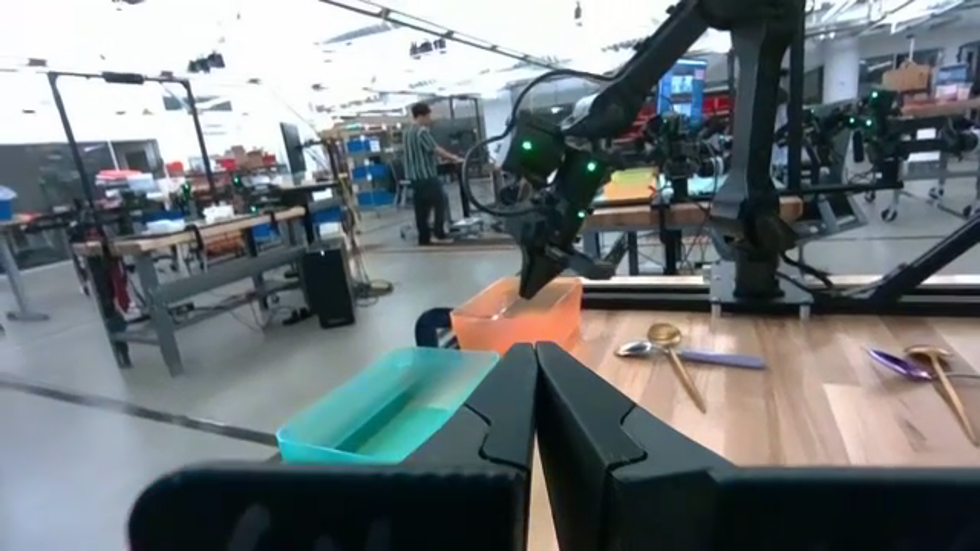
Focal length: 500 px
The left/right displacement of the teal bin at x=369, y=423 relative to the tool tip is 0.132 metres to the left.
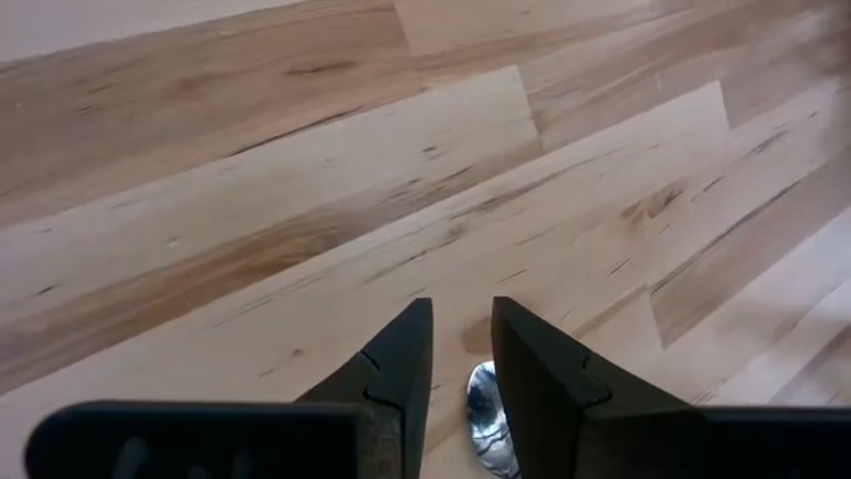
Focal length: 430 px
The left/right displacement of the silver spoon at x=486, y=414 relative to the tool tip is 0.015 metres to the right.
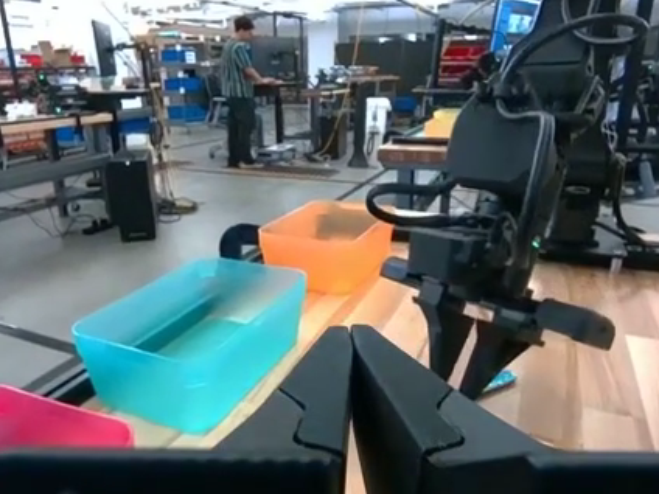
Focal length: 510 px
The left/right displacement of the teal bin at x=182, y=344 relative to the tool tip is 0.131 metres to the left.
